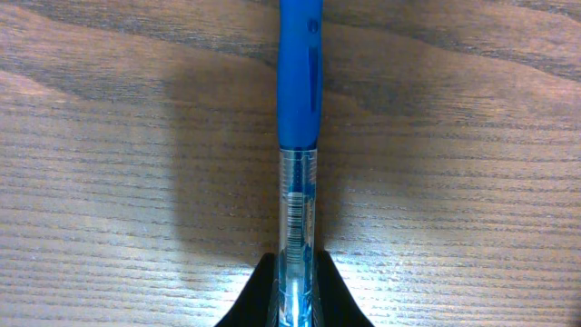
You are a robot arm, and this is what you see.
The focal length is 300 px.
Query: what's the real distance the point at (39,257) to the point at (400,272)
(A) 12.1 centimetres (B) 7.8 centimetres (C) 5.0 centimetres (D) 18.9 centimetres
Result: (A)
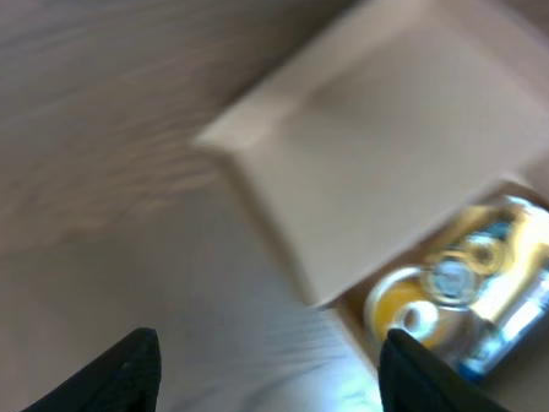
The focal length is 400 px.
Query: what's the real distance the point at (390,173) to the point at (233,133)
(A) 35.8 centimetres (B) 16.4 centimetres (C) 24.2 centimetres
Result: (B)
